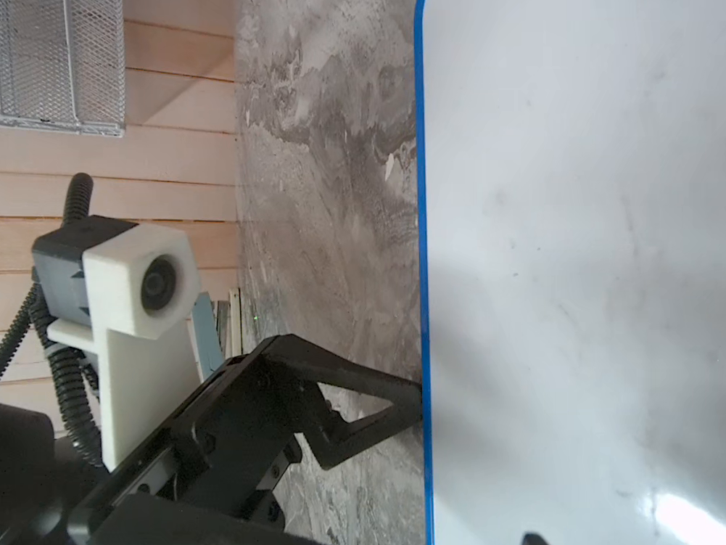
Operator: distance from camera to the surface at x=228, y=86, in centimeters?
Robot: 68.5cm
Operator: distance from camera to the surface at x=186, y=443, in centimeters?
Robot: 17.6cm
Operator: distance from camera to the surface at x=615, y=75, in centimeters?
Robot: 11.9cm
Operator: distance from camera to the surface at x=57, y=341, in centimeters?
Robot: 17.8cm
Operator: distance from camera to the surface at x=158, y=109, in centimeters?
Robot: 65.1cm
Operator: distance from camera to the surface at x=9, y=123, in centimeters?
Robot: 53.4cm
